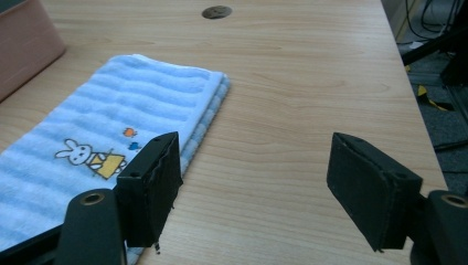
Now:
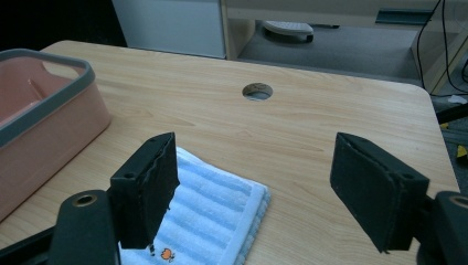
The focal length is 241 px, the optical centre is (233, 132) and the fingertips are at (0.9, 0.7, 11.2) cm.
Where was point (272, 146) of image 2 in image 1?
[231, 50]
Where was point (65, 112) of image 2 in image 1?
[8, 23]
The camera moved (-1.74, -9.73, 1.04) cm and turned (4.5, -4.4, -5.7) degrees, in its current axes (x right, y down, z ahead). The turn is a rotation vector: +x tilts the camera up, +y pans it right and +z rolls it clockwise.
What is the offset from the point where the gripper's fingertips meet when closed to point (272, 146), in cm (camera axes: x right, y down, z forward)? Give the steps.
Match in image 1: (231, 50)
Lens distortion: small
With the camera's turn undone = (231, 50) rotated by (-4.5, 4.4, 5.7) degrees = (256, 71)
Disparity in y = 71 - 146 = -75 px
Pixels from centre = 71 - 132 = -61 px
Depth = (focal length * move down - pixels from centre * move ahead) / disparity = (241 * (-9.73) - (-61) * 1.04) / (-75) = (-2344.93 - (-63.44)) / (-75) = -2281.49 / (-75) = 30.4 cm
Right of the camera = (x - centre x) * depth / focal length = (272 - 233) * 30.4 / 241 = 4.9 cm
Down from the camera = (y - centre y) * depth / focal length = (146 - 132) * 30.4 / 241 = 1.8 cm
From the fingertips = (right, down, depth) - fingertips = (4.9, 1.8, 30.4) - (0.9, 0.7, 11.2) = (4.0, 1.1, 19.2) cm
Between the fingers? no
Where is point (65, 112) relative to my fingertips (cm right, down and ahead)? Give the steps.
Match in image 1: (8, 23)
Lens distortion: small
With the camera's turn undone = (8, 23) rotated by (-4.5, 4.4, 5.7) degrees = (57, 32)
Disparity in y = 32 - 112 = -80 px
Pixels from centre = 32 - 132 = -100 px
Depth = (focal length * move down - pixels from centre * move ahead) / disparity = (241 * (-9.73) - (-100) * 1.04) / (-80) = (-2344.93 - (-104)) / (-80) = -2240.93 / (-80) = 28.0 cm
Right of the camera ~ -19.7 cm
Down from the camera ~ -2.4 cm
From the fingertips = (right, down, depth) - fingertips = (-19.7, -2.4, 28.0) - (0.9, 0.7, 11.2) = (-20.6, -3.1, 16.8) cm
Between the fingers? no
